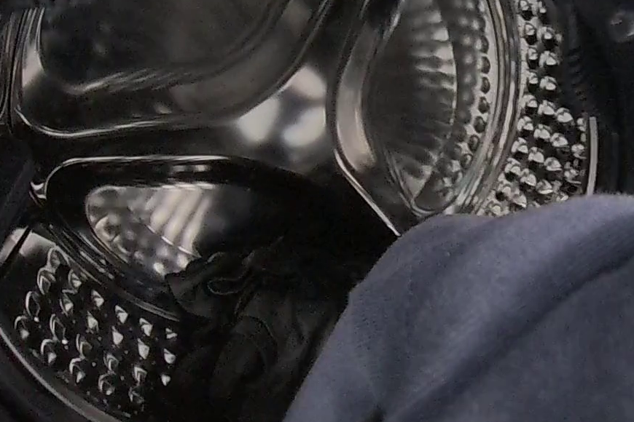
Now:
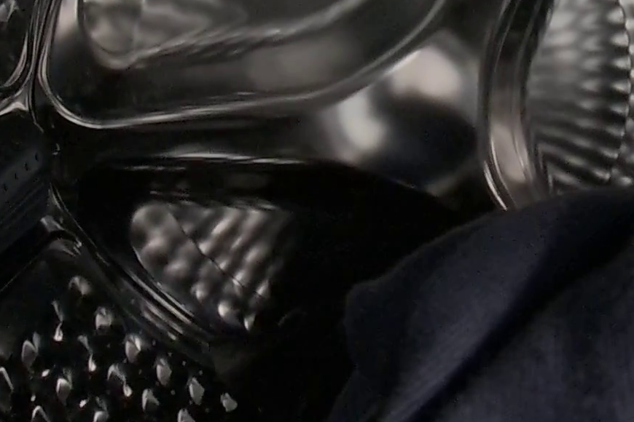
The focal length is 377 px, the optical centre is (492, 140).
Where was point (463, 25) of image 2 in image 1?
[321, 57]
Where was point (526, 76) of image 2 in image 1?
[366, 88]
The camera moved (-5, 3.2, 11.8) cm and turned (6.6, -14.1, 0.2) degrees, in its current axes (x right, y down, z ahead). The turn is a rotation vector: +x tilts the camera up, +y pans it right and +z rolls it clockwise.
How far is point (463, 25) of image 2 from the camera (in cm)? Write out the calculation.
In image 1: (321, 57)
Lens distortion: too large to triangulate
Depth ≈ 19.8 cm
